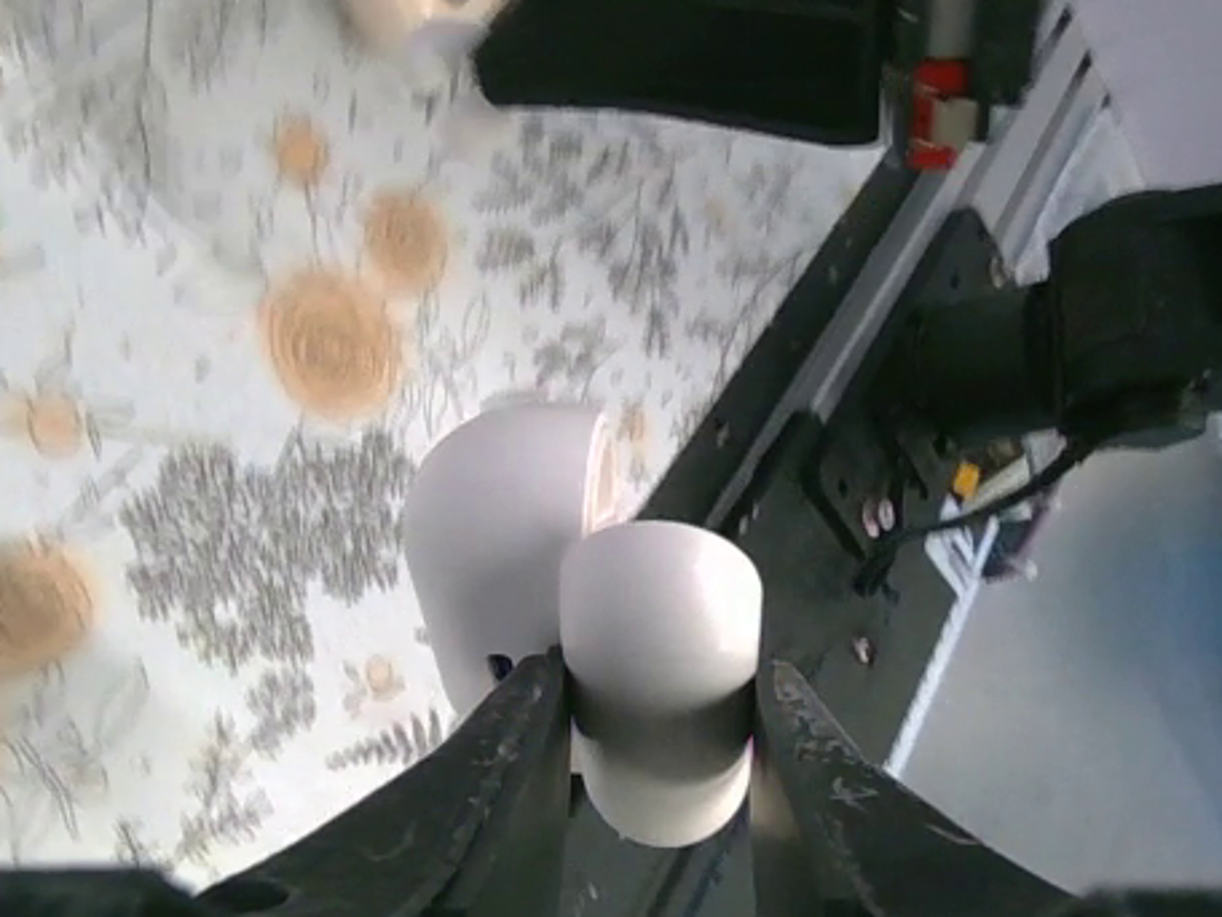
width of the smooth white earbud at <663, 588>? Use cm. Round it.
I'd estimate 2 cm.
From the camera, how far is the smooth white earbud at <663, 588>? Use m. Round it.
The depth is 0.13 m.
